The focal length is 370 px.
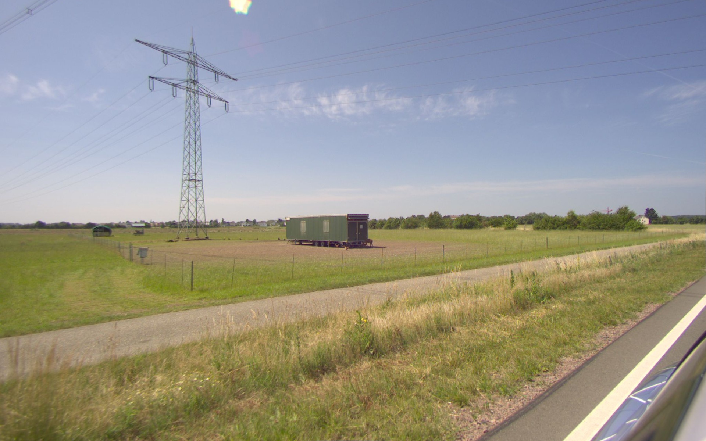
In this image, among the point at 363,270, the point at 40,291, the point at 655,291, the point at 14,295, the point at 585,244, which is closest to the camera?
the point at 655,291

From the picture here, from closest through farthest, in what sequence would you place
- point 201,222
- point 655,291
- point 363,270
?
point 655,291 < point 363,270 < point 201,222

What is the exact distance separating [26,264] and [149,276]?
11.0 metres

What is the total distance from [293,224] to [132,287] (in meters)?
31.0

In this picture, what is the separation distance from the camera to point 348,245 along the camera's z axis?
124ft

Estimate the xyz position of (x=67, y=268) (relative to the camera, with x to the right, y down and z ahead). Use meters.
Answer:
(-14.68, 2.63, 19.11)

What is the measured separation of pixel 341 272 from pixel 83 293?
32.2 feet

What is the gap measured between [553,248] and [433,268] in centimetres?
1936

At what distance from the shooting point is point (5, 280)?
49.4ft

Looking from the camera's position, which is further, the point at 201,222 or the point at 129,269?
the point at 201,222

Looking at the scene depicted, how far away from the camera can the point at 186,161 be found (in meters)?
60.3

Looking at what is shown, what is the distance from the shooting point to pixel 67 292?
12888mm

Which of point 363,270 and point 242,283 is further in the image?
point 363,270

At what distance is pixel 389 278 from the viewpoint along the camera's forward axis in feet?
49.6

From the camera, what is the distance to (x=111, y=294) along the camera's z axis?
41.4 feet

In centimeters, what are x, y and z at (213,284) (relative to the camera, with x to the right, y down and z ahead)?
(-516, 250, 1398)

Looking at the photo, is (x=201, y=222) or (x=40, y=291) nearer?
(x=40, y=291)

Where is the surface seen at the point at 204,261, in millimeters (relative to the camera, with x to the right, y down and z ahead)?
(-9140, 2770, 23296)

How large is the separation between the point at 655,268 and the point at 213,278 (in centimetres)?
1584

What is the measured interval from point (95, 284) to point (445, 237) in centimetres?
4629

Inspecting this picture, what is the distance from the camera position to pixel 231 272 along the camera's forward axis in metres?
16.9

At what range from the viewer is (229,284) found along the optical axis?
13.6 m

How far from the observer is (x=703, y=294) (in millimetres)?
7333
